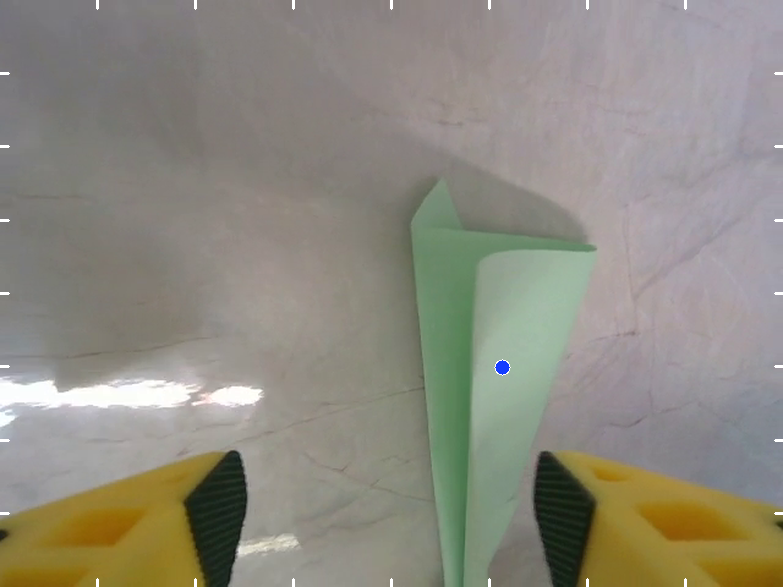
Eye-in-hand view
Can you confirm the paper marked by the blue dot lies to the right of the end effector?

yes

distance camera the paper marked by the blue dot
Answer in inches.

6.5

